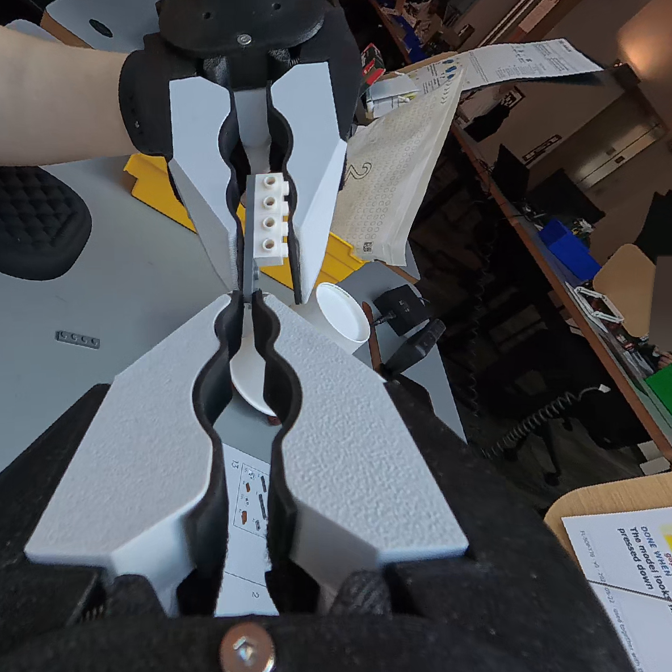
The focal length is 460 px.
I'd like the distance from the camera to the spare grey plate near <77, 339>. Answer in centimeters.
around 33.0 centimeters
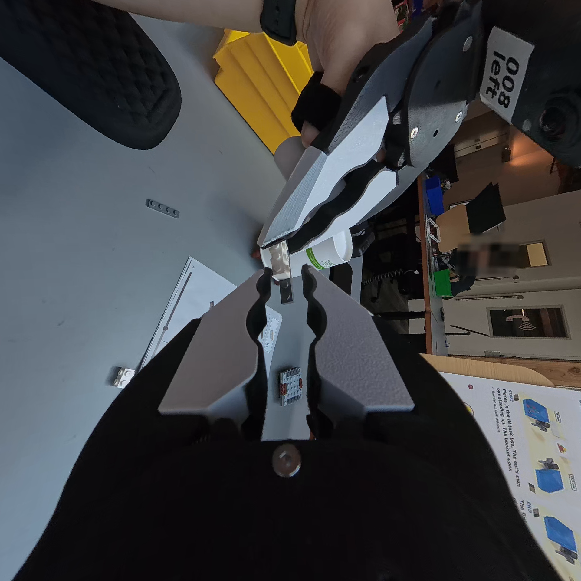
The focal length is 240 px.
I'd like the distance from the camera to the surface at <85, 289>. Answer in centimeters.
around 20.4 centimeters
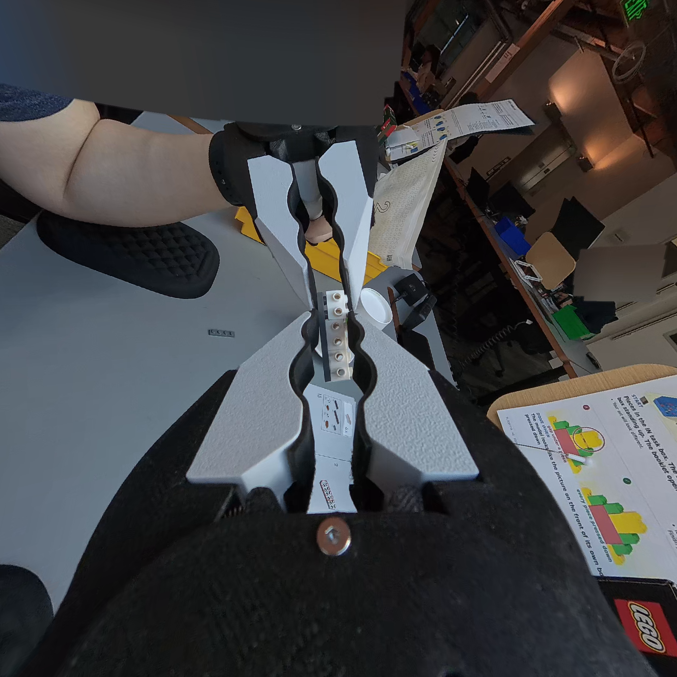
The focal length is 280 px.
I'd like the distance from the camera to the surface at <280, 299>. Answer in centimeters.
around 48.1 centimeters
